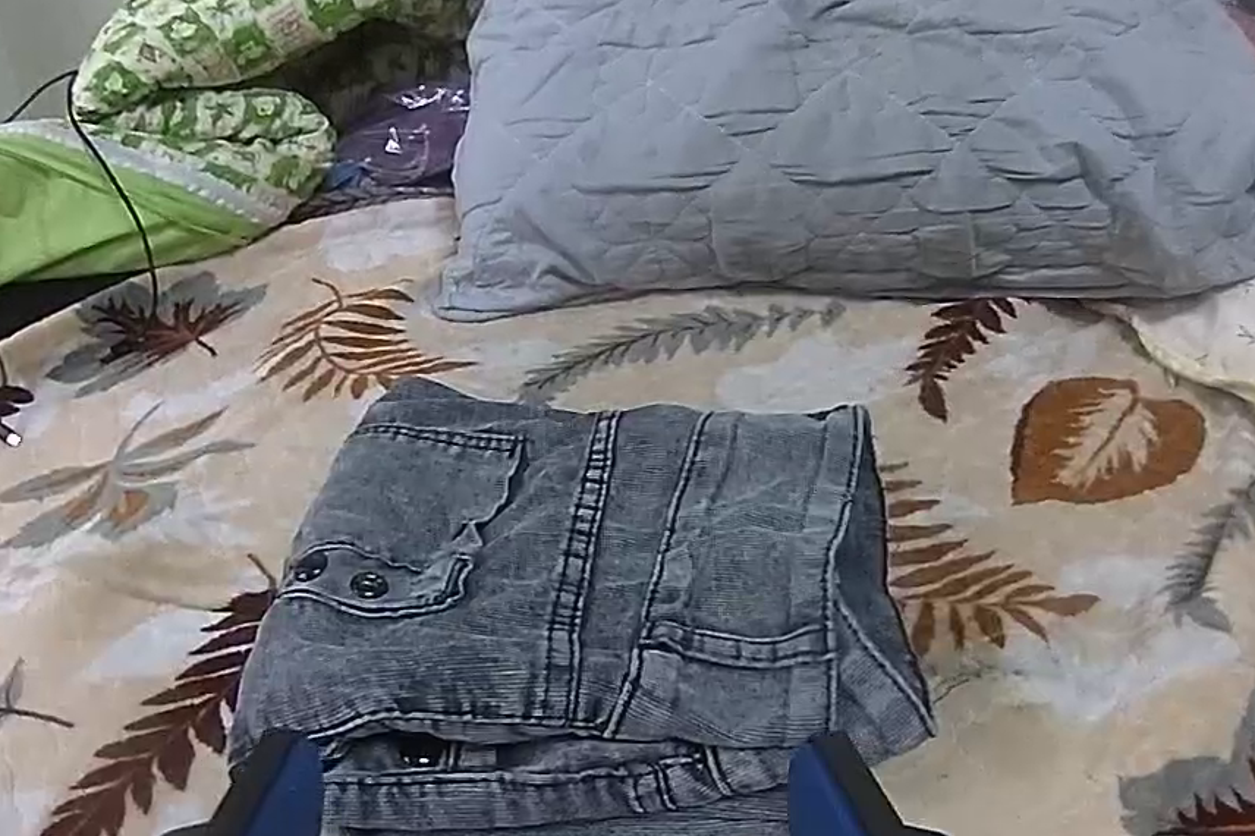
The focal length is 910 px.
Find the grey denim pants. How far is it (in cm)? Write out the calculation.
Location: (588, 599)
Edges: (263, 619), (907, 629)
Size in pixels = √((907 − 263)² + (629 − 619)²) = 644 px
True size ≈ 23.8 cm
Depth = focal length × true size / size in pixels = 910 × 23.8 / 644 = 33.6 cm
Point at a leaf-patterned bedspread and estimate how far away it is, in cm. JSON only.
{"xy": [1038, 803], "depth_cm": 28.4}
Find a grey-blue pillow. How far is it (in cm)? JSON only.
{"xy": [837, 85], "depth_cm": 52.2}
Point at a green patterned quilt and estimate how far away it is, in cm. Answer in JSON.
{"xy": [236, 41], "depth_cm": 63.7}
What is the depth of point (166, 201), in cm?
62.6
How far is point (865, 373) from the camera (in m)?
0.516
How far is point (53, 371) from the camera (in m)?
0.614
